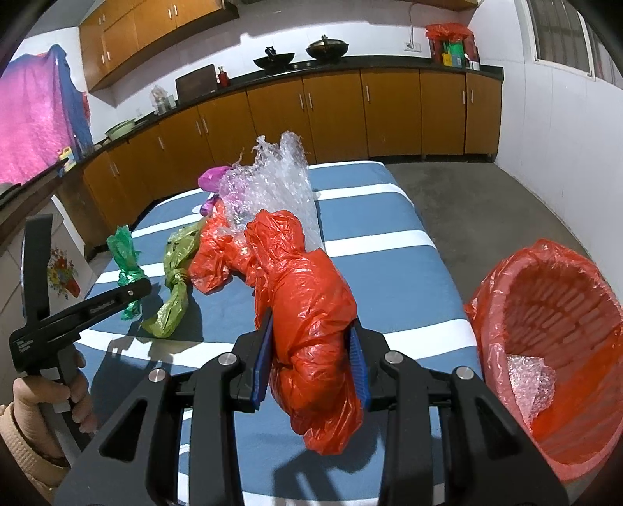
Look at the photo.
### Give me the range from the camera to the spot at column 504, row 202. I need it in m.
1.07

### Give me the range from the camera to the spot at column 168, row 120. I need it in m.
1.34

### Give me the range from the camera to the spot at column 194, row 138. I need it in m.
1.46

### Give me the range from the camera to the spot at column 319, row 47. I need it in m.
1.18

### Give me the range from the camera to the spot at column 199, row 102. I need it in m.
1.29

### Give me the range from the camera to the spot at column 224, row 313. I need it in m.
0.22

